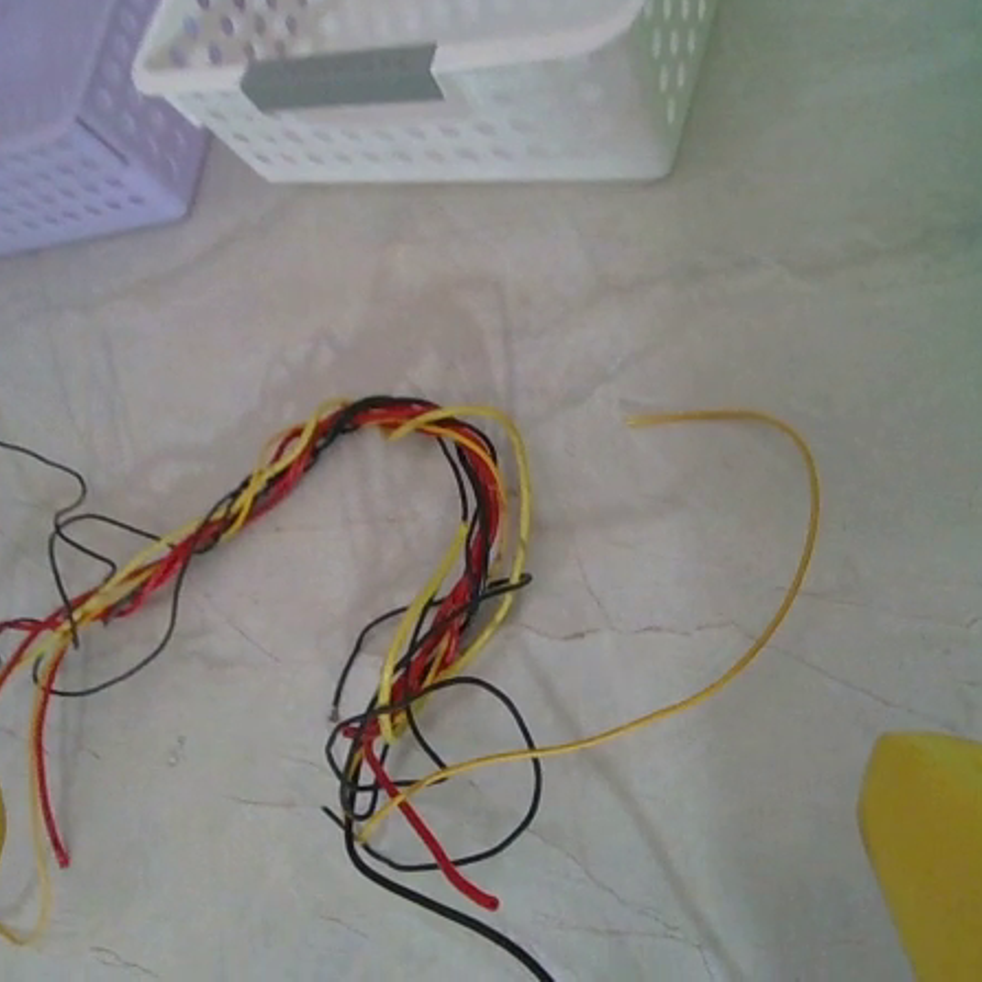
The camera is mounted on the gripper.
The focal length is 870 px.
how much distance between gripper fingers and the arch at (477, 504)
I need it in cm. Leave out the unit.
19.3

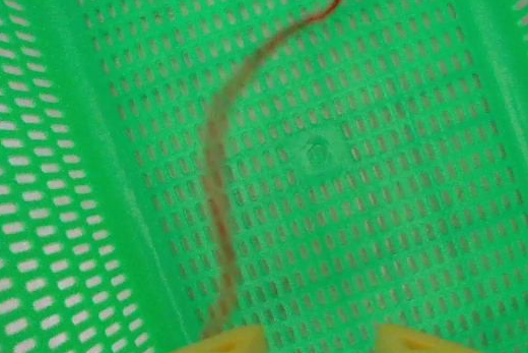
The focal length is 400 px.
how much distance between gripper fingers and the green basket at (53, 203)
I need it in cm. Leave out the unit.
12.4

